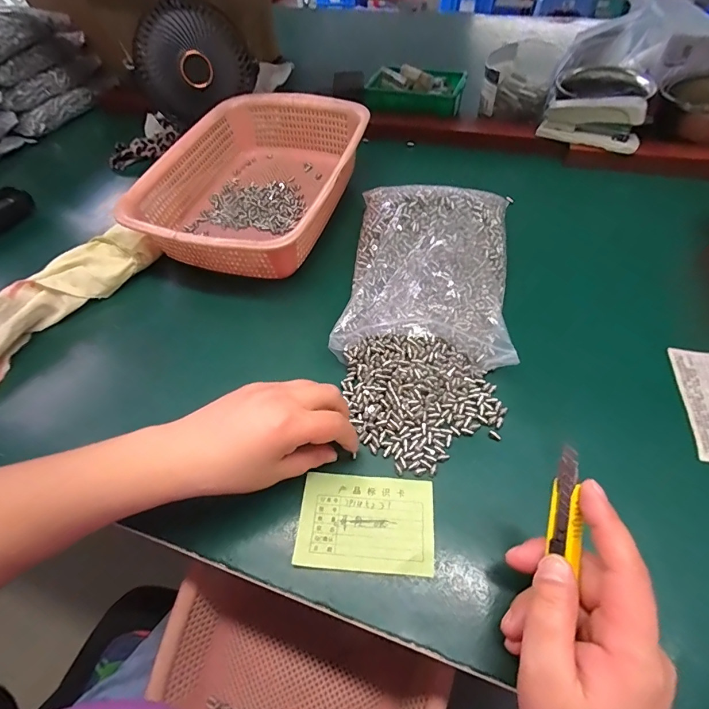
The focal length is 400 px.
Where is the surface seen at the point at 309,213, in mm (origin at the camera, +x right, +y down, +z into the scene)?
(-46, -143, 407)

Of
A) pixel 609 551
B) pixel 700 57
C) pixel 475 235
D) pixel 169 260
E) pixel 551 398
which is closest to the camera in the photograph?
pixel 609 551

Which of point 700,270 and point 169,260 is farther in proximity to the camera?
point 700,270

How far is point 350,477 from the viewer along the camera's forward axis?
0.313 meters

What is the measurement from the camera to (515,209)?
0.686 meters

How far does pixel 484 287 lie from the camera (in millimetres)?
402

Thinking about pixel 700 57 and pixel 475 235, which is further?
pixel 700 57

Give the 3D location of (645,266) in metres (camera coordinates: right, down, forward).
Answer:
(0.442, -0.134, 0.610)

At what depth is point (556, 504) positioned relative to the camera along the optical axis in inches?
9.00

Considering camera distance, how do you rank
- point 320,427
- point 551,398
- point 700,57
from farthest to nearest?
point 551,398 → point 700,57 → point 320,427

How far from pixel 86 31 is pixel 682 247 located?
3.479 ft

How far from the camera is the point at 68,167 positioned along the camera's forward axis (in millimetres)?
784

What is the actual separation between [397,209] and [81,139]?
718mm

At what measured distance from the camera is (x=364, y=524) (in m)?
0.291

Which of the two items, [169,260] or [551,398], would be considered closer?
[169,260]

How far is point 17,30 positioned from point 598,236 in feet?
3.278

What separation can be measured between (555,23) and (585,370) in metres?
0.790

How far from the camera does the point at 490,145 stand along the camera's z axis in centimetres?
61.4

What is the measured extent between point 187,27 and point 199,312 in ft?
1.331

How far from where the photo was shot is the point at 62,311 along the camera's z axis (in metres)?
0.431

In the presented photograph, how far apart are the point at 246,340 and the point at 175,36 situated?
43.0 centimetres

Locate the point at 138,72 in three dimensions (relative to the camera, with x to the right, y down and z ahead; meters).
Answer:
(-0.289, -0.378, 0.537)

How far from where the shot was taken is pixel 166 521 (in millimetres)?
291
